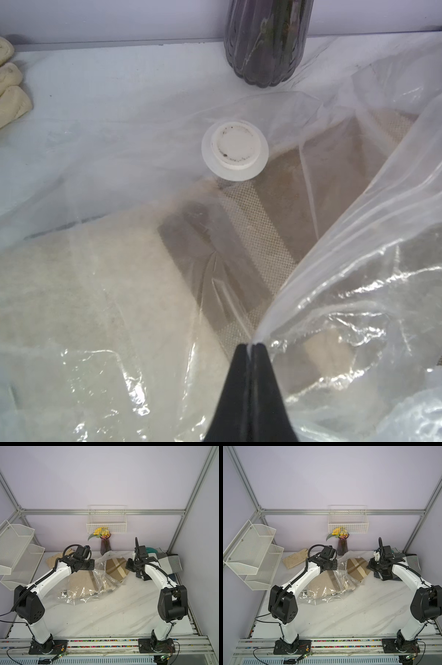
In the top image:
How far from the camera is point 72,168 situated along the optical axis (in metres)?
0.310

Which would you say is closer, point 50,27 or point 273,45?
point 273,45

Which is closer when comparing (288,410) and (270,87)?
(288,410)

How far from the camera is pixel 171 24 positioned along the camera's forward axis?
13.28 inches

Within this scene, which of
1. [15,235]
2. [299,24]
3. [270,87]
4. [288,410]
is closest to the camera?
[288,410]

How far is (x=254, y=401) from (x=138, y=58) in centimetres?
38.2

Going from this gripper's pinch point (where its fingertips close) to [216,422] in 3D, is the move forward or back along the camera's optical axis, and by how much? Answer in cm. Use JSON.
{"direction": "back", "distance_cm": 3.2}

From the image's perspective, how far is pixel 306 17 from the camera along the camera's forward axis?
257 mm

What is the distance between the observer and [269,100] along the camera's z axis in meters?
0.326

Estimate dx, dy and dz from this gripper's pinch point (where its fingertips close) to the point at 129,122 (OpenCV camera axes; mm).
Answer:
(-123, -162, 226)

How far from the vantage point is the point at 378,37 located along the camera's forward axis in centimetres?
34.9

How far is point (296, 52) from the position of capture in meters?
0.288

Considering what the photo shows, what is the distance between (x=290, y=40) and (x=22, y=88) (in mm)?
321

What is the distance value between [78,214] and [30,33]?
24.1cm

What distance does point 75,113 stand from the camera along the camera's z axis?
0.323m

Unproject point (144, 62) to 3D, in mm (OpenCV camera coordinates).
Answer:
(-97, -194, 336)

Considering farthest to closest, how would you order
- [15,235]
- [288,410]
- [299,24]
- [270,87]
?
1. [270,87]
2. [15,235]
3. [299,24]
4. [288,410]

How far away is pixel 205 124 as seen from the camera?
320 mm

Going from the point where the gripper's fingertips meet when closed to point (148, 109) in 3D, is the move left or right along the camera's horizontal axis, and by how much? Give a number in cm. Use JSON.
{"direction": "left", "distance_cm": 10.2}

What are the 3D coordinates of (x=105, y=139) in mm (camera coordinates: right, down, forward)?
(-134, -91, 317)

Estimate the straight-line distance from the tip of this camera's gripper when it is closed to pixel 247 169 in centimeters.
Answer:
20.7

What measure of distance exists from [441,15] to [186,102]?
40.6 cm

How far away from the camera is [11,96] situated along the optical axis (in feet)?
1.031

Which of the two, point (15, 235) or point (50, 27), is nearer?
point (15, 235)

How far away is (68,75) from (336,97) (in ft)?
1.140

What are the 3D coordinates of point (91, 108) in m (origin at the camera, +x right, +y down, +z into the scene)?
(-0.155, -0.129, 0.324)

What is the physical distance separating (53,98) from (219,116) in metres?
0.198
